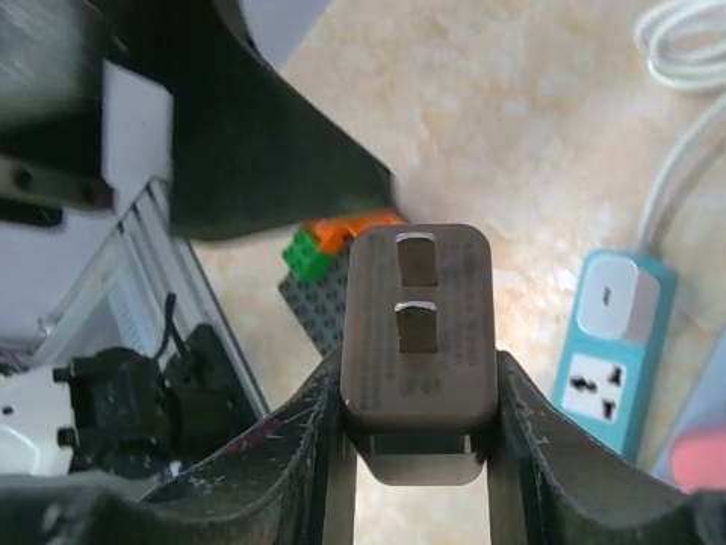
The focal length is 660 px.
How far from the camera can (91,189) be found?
0.20 meters

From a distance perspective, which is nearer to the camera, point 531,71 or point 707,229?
point 707,229

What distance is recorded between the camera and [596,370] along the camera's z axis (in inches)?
14.34

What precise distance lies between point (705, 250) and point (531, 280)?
114mm

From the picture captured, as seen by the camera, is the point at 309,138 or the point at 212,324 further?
the point at 212,324

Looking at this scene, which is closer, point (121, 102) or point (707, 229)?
point (707, 229)

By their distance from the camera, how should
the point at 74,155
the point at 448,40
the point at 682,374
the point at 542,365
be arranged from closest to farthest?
the point at 74,155 < the point at 682,374 < the point at 542,365 < the point at 448,40

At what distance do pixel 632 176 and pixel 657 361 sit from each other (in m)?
0.12

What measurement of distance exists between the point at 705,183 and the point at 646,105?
0.07 meters

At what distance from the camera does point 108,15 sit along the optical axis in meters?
0.20

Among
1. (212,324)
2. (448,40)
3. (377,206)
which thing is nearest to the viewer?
(377,206)

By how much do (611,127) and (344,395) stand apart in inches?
14.71

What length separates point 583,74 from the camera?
1.451 ft

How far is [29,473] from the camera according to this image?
1.522 ft

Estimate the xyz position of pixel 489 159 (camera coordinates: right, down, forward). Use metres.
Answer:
(0.095, -0.084, 0.479)

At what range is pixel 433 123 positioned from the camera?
0.52 metres

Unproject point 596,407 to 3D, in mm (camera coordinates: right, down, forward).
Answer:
(133, 77, 360)

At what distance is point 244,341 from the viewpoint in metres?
0.62

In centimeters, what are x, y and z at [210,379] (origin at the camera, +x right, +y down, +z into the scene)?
(-13.7, 9.8, 62.1)

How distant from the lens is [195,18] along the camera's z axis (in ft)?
0.69

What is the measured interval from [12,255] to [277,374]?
369mm

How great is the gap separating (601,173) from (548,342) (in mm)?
118

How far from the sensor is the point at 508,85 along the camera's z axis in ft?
1.58
